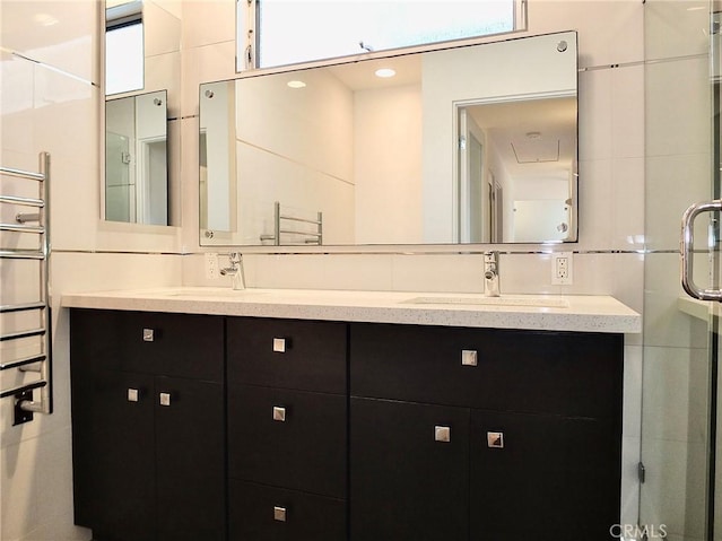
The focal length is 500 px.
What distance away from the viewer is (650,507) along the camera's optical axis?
5.30ft

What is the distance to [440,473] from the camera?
4.57ft

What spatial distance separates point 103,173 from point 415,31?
139 centimetres

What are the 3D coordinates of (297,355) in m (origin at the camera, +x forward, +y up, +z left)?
(1.55, -0.26, 0.19)

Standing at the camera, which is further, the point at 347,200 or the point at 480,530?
the point at 347,200

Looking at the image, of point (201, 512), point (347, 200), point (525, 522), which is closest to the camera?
point (525, 522)

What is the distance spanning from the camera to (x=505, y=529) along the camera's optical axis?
134cm

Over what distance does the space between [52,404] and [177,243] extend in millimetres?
945

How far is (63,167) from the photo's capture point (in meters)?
1.86

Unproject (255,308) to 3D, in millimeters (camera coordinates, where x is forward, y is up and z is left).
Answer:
(1579, -120, 329)

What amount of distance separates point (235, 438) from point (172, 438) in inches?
10.1

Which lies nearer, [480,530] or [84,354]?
[480,530]

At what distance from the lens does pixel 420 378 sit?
1.42 meters

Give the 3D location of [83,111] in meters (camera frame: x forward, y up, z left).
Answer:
(1.94, 0.61, 1.07)

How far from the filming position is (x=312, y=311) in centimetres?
151

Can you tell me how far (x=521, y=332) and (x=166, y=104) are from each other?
6.21 feet

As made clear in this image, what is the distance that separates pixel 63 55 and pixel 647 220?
2.17m

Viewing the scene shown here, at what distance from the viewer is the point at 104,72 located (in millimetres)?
2015

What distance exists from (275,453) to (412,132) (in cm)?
129

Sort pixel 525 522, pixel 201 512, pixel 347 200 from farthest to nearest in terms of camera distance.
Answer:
pixel 347 200
pixel 201 512
pixel 525 522

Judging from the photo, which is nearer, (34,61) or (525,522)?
(525,522)

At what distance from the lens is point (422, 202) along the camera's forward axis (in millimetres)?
1989

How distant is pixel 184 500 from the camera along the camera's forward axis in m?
1.69
